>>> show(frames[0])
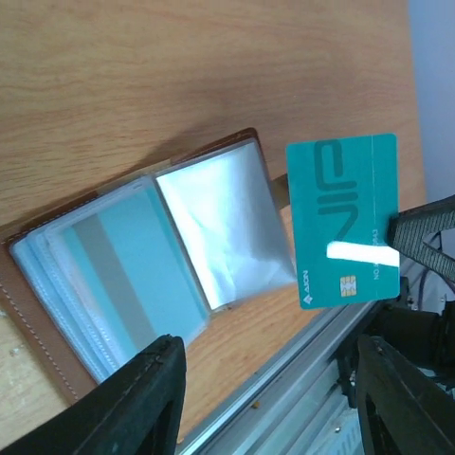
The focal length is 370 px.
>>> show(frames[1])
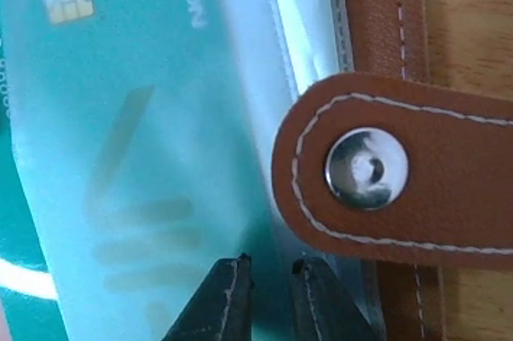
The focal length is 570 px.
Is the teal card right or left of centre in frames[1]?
left

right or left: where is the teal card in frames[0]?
right

